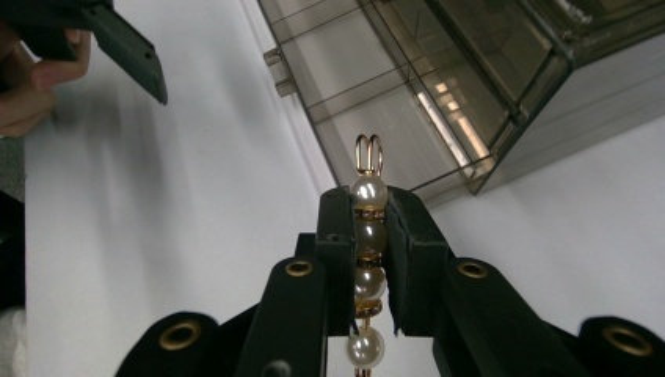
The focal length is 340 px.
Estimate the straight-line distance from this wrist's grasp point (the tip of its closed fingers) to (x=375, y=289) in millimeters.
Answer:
33

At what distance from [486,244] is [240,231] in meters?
0.135

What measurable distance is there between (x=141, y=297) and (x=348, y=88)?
175 mm

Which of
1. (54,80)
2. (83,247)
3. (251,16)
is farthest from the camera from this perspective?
(251,16)

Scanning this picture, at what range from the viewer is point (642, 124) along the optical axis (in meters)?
0.187

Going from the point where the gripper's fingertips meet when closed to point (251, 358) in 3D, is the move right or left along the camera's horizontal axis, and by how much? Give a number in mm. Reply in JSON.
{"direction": "left", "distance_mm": 20}

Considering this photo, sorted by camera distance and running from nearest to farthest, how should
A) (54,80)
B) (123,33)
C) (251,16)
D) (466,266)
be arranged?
1. (466,266)
2. (123,33)
3. (54,80)
4. (251,16)

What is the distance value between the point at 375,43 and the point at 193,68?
13.1 cm

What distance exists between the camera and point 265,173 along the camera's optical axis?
208 mm

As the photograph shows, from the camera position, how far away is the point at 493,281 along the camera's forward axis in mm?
62

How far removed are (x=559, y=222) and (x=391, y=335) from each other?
104 millimetres

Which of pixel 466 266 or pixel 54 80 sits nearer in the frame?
pixel 466 266

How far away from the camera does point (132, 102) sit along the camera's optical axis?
0.242 m

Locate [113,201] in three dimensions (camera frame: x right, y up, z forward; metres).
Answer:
(-0.139, -0.009, 0.215)

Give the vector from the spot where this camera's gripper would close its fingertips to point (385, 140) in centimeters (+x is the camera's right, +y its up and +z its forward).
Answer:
(2.3, 3.5, 9.3)

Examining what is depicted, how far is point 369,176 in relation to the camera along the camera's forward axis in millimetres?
89

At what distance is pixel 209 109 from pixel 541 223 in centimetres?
21.3

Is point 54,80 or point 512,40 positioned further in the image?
point 54,80

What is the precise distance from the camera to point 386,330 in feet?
0.551

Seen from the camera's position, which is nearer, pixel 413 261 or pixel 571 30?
pixel 413 261

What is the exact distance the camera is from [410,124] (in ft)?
0.677

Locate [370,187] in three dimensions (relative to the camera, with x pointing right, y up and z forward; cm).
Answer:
(1.0, 0.0, 8.7)

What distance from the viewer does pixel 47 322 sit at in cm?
19.3

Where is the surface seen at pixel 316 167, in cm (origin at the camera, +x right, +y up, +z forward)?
(-1.0, 1.3, 20.5)

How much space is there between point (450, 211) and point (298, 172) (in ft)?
0.294

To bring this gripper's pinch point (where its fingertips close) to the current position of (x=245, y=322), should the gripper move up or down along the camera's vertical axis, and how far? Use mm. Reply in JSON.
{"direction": "down", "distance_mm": 18}

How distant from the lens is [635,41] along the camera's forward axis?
0.093m
